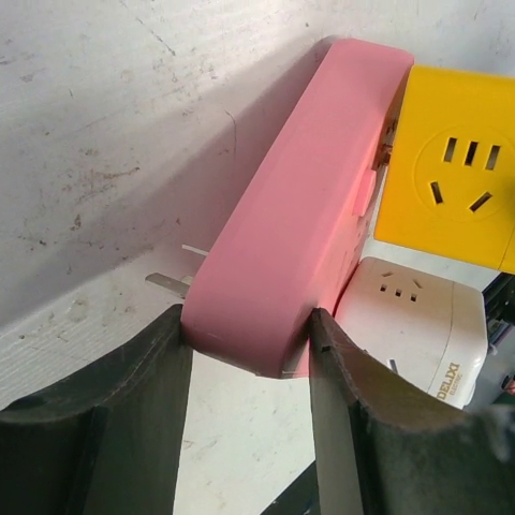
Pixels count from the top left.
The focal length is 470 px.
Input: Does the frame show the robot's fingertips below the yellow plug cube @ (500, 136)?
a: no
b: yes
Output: b
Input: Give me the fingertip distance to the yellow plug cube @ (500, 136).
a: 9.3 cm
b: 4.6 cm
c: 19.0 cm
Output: a
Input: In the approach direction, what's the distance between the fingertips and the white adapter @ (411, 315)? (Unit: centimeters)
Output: 1.8 cm.
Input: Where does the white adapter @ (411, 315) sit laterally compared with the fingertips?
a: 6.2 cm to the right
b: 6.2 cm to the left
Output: a
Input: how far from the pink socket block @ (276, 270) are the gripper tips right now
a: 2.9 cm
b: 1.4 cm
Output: a
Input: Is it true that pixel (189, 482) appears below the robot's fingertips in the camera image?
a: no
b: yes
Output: b
